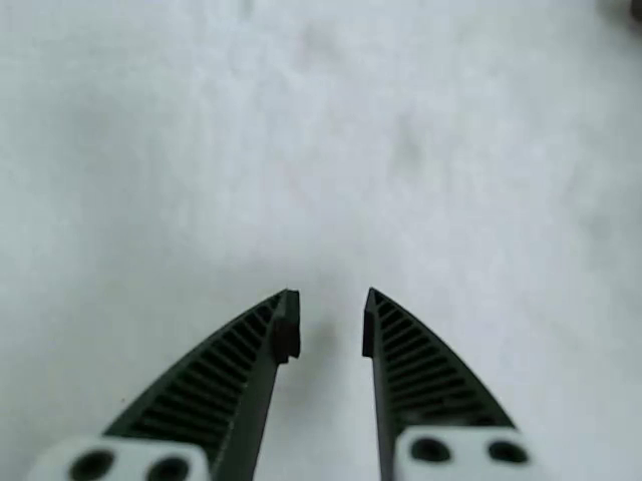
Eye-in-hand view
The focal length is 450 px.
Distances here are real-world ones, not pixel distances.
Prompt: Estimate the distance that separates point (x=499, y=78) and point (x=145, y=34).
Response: around 12.5 cm

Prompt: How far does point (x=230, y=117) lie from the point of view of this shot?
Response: around 15.7 cm

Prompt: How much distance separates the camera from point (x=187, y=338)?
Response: around 15.0 cm

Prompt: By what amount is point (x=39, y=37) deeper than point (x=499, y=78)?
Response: around 3.1 cm

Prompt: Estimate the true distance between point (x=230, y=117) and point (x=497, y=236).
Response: around 9.7 cm

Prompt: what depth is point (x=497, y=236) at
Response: around 13.8 cm

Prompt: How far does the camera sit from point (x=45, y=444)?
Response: around 15.3 cm

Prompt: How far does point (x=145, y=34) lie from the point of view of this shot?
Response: around 16.7 cm

